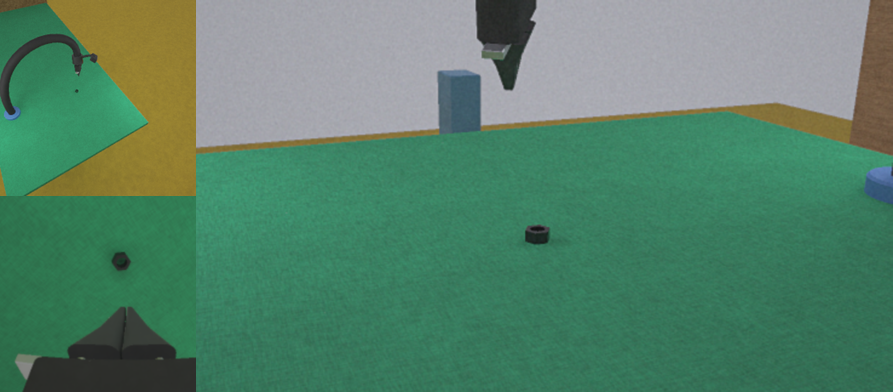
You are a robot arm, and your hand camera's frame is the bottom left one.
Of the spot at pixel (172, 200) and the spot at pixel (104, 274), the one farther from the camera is the spot at pixel (104, 274).
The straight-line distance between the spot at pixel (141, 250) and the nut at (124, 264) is 1 in.
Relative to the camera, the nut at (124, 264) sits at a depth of 10 in.
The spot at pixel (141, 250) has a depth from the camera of 10 in.
